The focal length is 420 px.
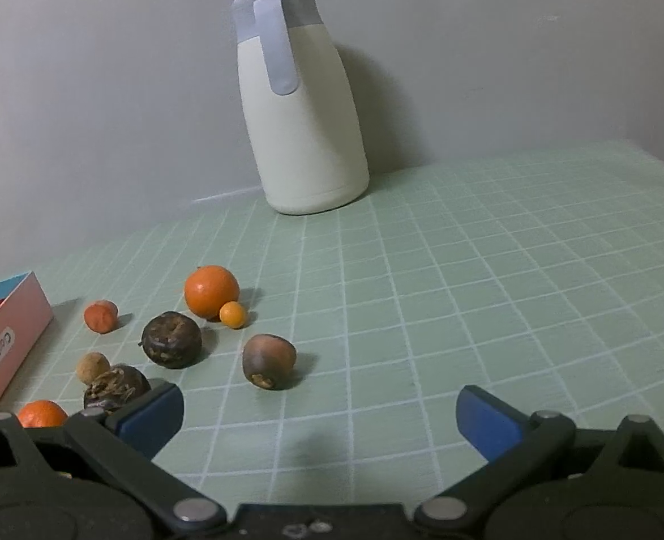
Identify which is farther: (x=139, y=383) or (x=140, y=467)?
(x=139, y=383)

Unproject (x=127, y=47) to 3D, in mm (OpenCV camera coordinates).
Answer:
(-300, -335, 509)

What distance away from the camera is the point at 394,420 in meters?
0.200

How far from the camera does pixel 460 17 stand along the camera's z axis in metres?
0.484

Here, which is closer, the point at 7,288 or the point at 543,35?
the point at 7,288

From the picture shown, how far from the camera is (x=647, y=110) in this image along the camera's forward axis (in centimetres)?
51.2

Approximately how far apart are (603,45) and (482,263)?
0.481 m

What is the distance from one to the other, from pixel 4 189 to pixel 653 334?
0.929 metres

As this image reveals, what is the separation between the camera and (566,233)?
32.7 centimetres

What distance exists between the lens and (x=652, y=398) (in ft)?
0.526

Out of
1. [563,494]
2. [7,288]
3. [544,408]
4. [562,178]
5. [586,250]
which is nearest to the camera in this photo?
[563,494]

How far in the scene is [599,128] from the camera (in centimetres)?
53.7

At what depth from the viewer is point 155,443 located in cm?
10.4

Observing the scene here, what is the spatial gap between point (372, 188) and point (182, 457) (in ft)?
1.324

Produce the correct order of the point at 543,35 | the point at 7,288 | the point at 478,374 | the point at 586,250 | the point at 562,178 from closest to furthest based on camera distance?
the point at 478,374, the point at 586,250, the point at 7,288, the point at 562,178, the point at 543,35

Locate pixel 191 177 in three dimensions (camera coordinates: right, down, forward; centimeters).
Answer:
(-21.2, -14.2, 60.2)

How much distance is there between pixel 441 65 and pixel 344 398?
1.581 feet

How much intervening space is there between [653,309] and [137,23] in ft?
2.251

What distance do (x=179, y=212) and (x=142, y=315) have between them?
0.309 meters

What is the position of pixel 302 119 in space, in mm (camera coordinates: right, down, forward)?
(-31, -161, 430)

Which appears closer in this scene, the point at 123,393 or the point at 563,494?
the point at 563,494

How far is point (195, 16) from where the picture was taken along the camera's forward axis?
0.492 m

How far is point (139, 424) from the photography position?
0.096 metres
